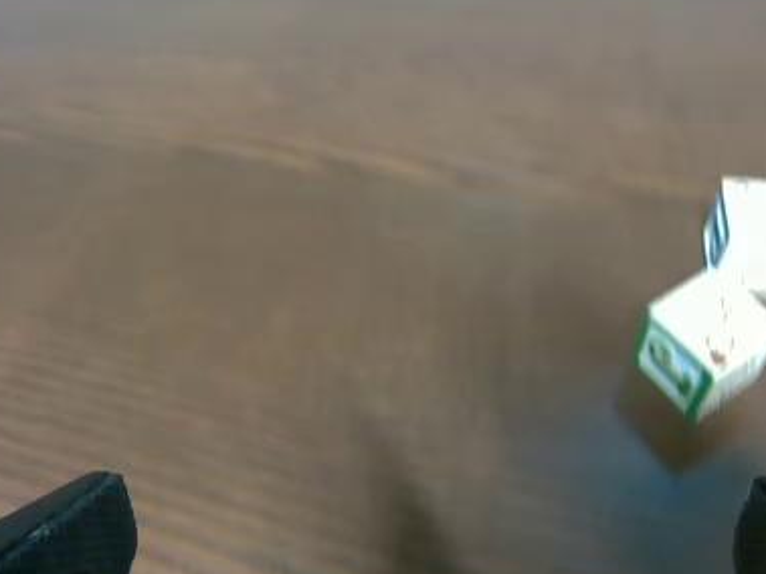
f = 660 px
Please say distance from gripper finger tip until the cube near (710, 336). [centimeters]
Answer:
13.7 cm
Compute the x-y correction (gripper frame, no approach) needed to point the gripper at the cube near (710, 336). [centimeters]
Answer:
right: 8.7 cm, down: 3.2 cm
